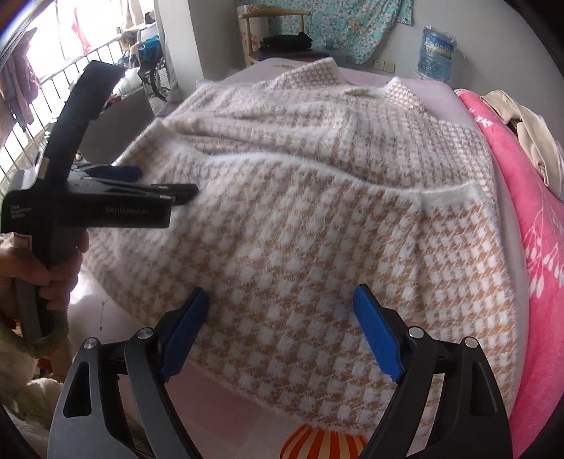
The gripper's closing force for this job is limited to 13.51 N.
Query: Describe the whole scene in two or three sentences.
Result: A speckled, light-coloured knitted garment is spread out on a pale surface, with its lower part folded or bunched up. Black gripper fingers reach in from the bottom of the view, and a hand holds a black handled device at the left. Behind are a grey wall, a hanging teal patterned cloth, a plastic bottle and a railing with things hung near it.
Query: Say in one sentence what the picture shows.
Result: The picture shows a speckled knitted garment laid out on a pale surface, with black gripper fingers in front of it and another hand-held black device at the left.
Query: What depth would a depth sensor at the camera report for pixel x=334, y=66? No need to be exact. Write numbers in words.
Result: Thirty-one centimetres
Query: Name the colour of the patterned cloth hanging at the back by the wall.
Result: The hanging cloth is teal.
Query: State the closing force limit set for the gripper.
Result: 13.51 N
Query: Estimate depth: pixel x=388, y=268. No need to be exact. Write numbers in words.
Result: Thirteen centimetres
Query: distance camera pixel x=410, y=200
No need to be exact. Write numbers in words.
Result: Fourteen centimetres
Query: Which object has the greater depth, the sweater located at x=317, y=230 or pixel x=307, y=320?
Result: The sweater located at x=317, y=230
